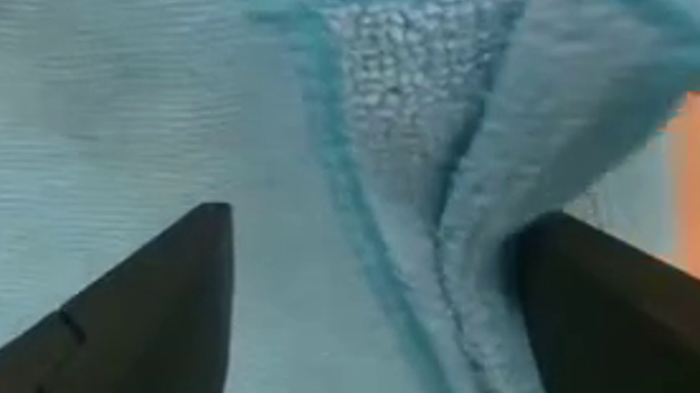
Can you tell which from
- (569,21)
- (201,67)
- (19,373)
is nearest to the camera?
(19,373)

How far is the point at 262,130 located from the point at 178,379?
71 mm

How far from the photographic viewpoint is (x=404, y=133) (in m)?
0.13

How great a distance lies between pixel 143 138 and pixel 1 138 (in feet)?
0.10

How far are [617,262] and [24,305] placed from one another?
0.393 ft

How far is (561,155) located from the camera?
0.391ft

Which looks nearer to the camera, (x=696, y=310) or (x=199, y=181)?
(x=696, y=310)

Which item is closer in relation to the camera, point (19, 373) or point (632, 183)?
point (19, 373)

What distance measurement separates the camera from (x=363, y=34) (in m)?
0.13

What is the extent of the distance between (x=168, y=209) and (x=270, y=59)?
36mm

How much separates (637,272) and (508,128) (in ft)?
0.13

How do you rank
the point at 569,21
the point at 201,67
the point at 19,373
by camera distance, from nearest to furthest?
the point at 19,373, the point at 569,21, the point at 201,67

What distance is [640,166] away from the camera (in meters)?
0.14

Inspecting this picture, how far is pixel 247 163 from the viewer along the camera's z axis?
144 millimetres

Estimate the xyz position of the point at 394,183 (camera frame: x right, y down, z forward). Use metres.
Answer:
(0.007, -0.002, 0.136)

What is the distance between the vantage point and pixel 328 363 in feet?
0.51

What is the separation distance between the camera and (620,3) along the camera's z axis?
0.367ft

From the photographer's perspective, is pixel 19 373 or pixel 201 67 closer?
pixel 19 373

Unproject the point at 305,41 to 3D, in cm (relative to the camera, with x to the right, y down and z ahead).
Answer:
(-0.7, -2.5, 13.3)

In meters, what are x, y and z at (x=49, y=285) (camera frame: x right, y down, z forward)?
(-0.059, 0.017, 0.161)

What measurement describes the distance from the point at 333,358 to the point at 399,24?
0.06 meters

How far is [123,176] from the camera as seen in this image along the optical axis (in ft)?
0.49

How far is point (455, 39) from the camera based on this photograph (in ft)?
0.41
